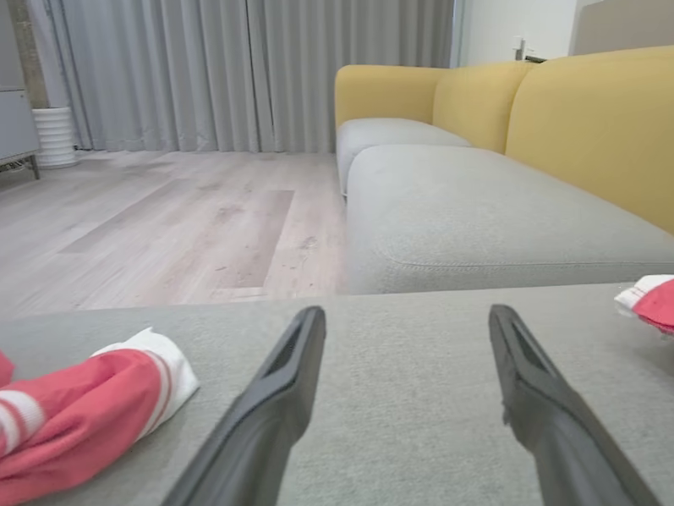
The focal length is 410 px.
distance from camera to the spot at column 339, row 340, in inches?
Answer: The camera is 12.2in from the spot at column 339, row 340.
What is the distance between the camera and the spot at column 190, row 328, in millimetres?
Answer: Roughly 350mm from the viewpoint.
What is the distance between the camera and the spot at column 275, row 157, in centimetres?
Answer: Maybe 345.4cm.
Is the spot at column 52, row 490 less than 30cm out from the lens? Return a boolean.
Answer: True
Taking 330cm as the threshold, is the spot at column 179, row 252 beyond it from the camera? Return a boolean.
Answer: False
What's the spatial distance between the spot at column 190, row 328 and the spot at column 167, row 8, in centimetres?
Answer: Roughly 375.4cm.
